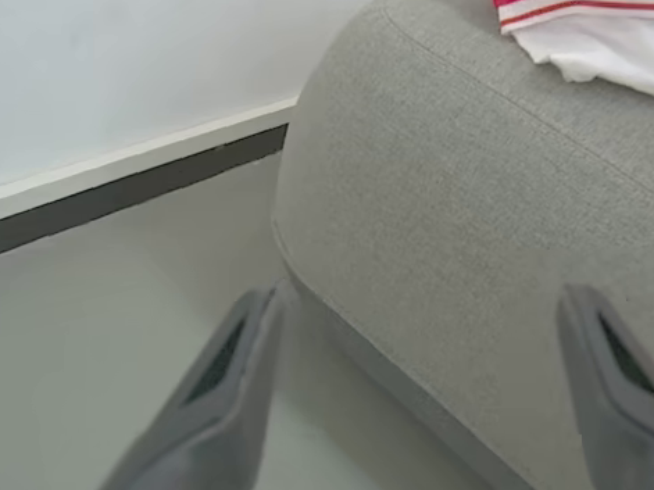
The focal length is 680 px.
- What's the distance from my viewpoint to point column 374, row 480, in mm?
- 562 mm
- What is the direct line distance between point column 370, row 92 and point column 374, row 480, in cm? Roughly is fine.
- 32 cm
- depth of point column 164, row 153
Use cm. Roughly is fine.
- 73 cm
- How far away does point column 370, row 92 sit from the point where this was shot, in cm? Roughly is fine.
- 45 cm
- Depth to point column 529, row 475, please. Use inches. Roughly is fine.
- 18 in
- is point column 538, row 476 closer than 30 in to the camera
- Yes
